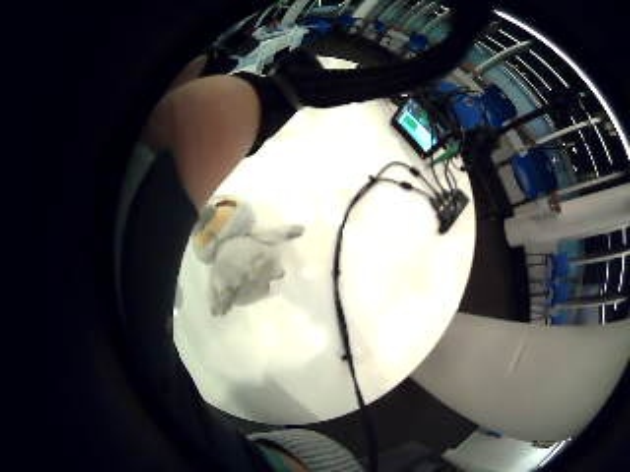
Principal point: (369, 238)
Pixel column 408, row 331 lies at roughly 24 cm from the camera.
In camera coordinates, pixel column 406, row 201 has a depth of 29 cm.
In the real scene, pixel column 396, row 164 and pixel column 406, row 201 are separated by 8 cm, point to point.
In camera coordinates, pixel column 292, row 264 has a depth of 19 cm.
The camera is separated from pixel column 272, row 203 by 19 cm.
Along the optical axis, pixel column 396, row 164 is offset behind pixel column 274, row 223 by 11 cm.
